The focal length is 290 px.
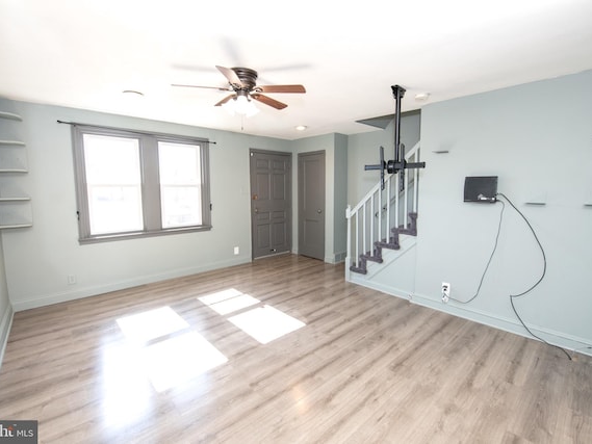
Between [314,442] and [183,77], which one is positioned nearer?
[314,442]

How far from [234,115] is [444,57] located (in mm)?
2661

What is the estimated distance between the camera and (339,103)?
136 inches

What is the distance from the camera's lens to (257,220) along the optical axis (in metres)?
5.77

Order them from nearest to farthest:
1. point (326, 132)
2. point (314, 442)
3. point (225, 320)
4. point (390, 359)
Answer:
point (314, 442) → point (390, 359) → point (225, 320) → point (326, 132)

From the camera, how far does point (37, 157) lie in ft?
11.5

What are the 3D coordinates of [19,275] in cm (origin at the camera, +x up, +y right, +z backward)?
(-62, -324, -347)

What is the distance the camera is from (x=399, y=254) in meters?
3.90

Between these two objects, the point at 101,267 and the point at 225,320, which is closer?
the point at 225,320

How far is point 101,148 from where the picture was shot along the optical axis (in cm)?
400

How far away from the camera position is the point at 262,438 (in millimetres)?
1737

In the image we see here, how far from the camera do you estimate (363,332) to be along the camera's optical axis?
2978 millimetres

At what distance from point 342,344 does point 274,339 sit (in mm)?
659

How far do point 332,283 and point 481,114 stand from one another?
2861 mm

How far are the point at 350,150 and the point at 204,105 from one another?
305 cm

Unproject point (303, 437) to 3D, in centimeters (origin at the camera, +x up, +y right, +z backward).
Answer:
(-128, 4, -174)

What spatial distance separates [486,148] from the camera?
9.95 ft

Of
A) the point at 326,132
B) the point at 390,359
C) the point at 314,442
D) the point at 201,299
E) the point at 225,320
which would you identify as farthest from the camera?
the point at 326,132

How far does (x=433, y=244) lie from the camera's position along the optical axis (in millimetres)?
3519

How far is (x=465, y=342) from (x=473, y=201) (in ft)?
4.71

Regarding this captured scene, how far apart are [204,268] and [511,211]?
437 centimetres

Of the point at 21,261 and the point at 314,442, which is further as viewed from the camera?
the point at 21,261

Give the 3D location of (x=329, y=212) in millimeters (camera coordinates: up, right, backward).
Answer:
(180, 644, -5631)
